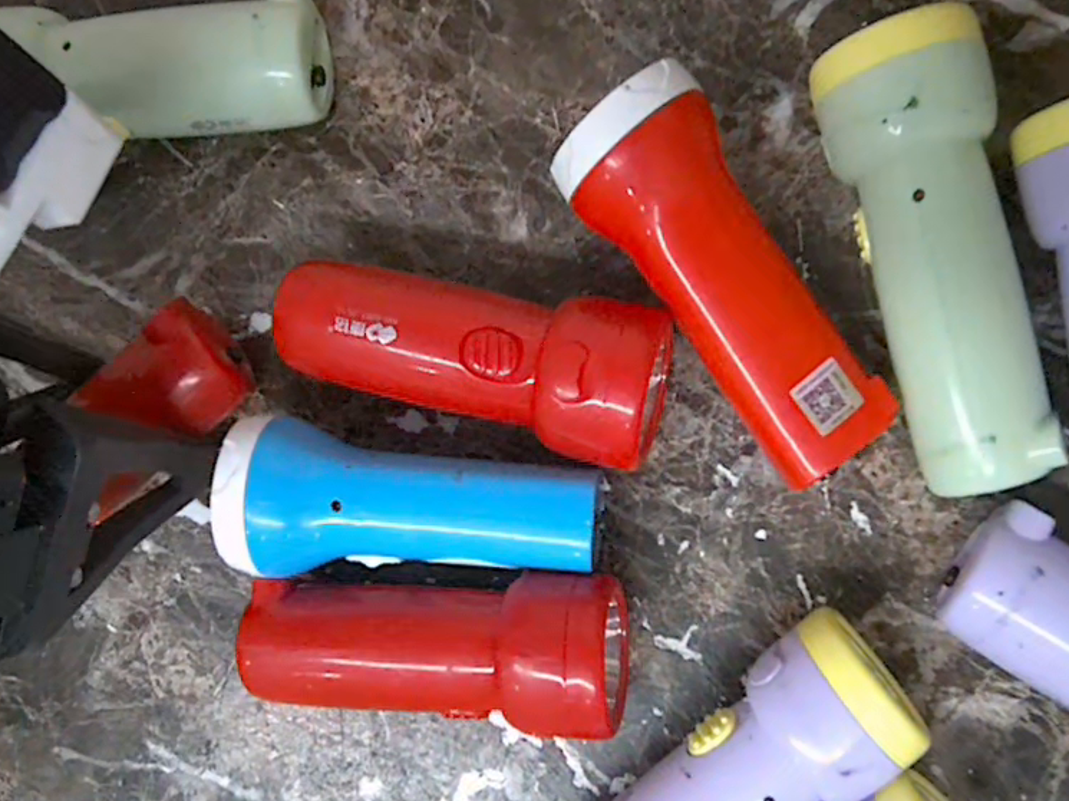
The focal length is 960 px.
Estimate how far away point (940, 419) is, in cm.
26.2
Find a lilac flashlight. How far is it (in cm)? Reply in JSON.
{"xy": [822, 734], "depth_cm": 25.7}
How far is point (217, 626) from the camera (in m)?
0.338
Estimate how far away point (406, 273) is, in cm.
29.7
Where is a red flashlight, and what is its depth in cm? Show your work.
Pixel: (411, 339)
Edges: (273, 319), (663, 394)
Span in pixels = √((663 − 273)² + (394 − 319)²) = 397 px
Real span ≈ 12.1 cm
Depth = focal length × real span ÷ span in pixels = 960 × 12.1 ÷ 397 = 29.3 cm
